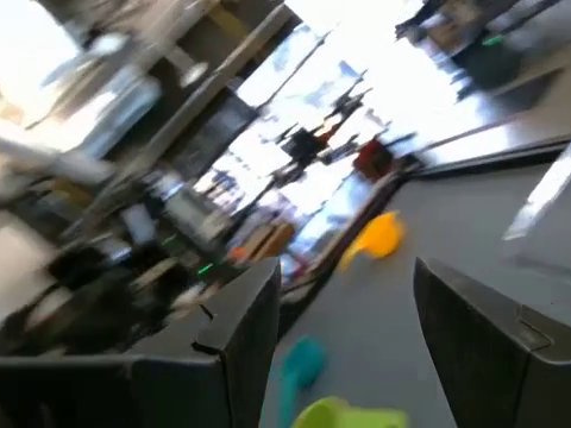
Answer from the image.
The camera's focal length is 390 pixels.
farther from lens, the spot at pixel 32,62 or the spot at pixel 383,27:
The spot at pixel 383,27
the spot at pixel 221,190 z distance from camera:
4.4 meters
dist the spot at pixel 140,133 to the spot at pixel 546,158:
4.5 meters
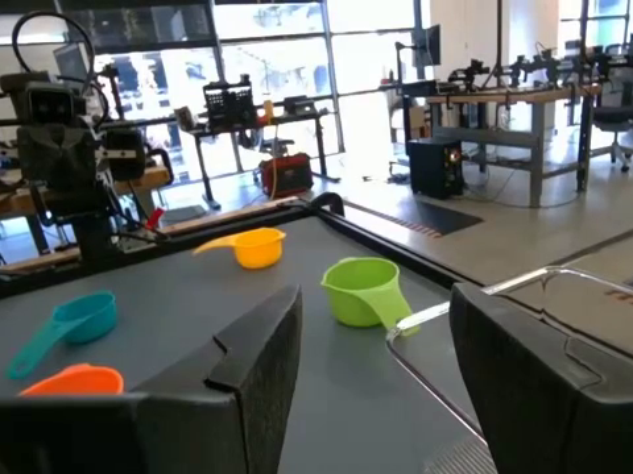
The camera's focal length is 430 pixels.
the spot at pixel 631,57 z distance from camera:
3.6 meters
dist the spot at pixel 438,38 to the spot at pixel 483,228:
2.2 meters
